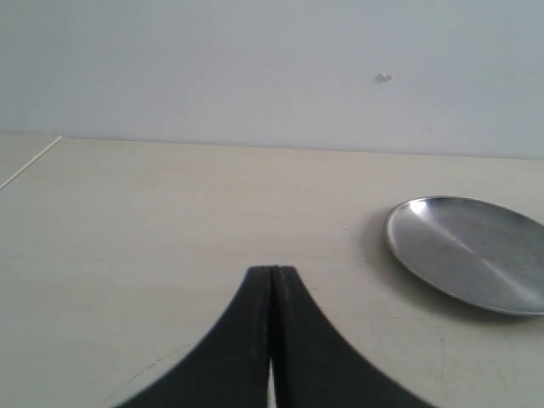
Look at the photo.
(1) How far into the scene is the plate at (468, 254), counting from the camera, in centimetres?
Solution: Estimated at 46.2 centimetres.
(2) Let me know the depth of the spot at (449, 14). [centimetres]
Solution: Depth: 58.8 centimetres.
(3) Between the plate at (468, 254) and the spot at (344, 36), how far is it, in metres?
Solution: It's about 0.342 metres.
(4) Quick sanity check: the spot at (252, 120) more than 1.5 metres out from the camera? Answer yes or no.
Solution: no
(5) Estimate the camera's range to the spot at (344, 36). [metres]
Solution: Looks like 0.606 metres.
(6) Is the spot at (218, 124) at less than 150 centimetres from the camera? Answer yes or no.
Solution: yes
